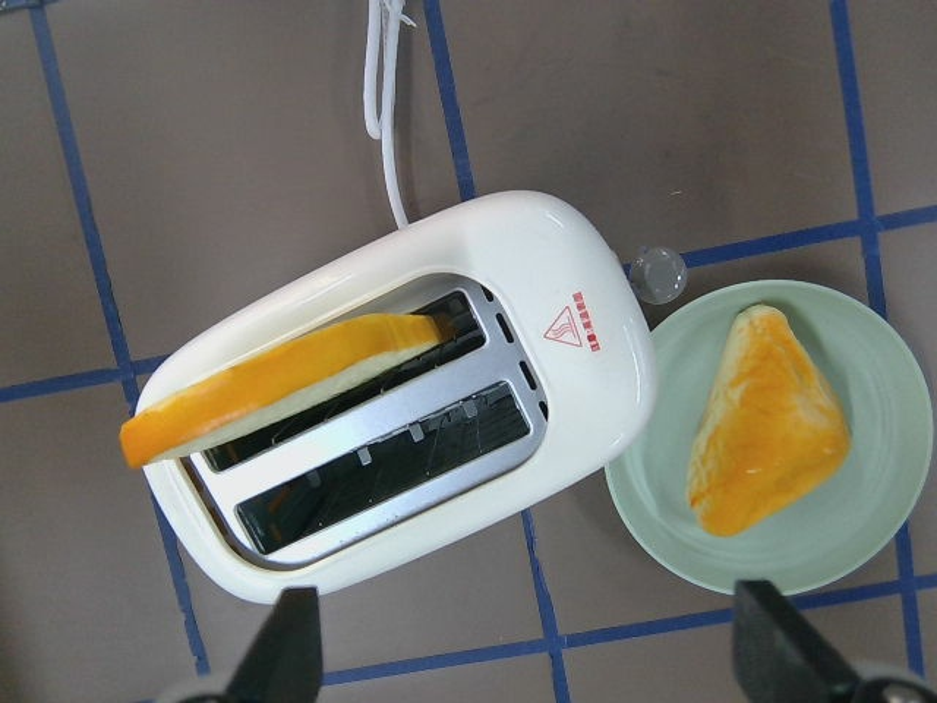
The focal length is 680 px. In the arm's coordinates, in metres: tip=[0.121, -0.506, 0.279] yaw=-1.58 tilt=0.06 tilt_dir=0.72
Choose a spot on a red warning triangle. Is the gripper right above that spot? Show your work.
Red warning triangle: at (564, 330)
Spot straight below the gripper: (513, 470)
Gap right in the picture ≈ 0.021 m
Gap up in the picture ≈ 0.057 m
Picture right, in the arm's axes = (cos(yaw), sin(yaw)) = (cos(-1.58), sin(-1.58)) = (-0.009, -1.000)
Picture up, in the arm's axes = (-sin(yaw), cos(yaw)) = (1.000, -0.009)
Move = gap right × picture right + gap up × picture up = 0.021 × (-0.009, -1.000) + 0.057 × (1.000, -0.009) = (0.057, -0.022) m
New position = tip + move = (0.121, -0.506) + (0.057, -0.022) = (0.178, -0.528) m
Length of the move = √(0.057² + (-0.022)²) = 0.061 m
Lined up (within 0.02 m)? 0.061 ≥ 0.02, so no
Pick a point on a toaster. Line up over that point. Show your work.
Toaster: at (473, 431)
Spot straight below the gripper: (513, 470)
Gap right in the picture ≈ -0.016 m
Gap up in the picture ≈ 0.014 m
Picture right, in the arm's axes = (cos(yaw), sin(yaw)) = (cos(-1.58), sin(-1.58)) = (-0.009, -1.000)
Picture up, in the arm's axes = (-sin(yaw), cos(yaw)) = (1.000, -0.009)
Move = gap right × picture right + gap up × picture up = -0.016 × (-0.009, -1.000) + 0.014 × (1.000, -0.009) = (0.014, 0.016) m
New position = tip + move = (0.121, -0.506) + (0.014, 0.016) = (0.135, -0.490) m
Length of the move = √(0.014² + 0.016²) = 0.021 m
Lined up already (within 0.02 m)? 0.021 ≥ 0.02, so no
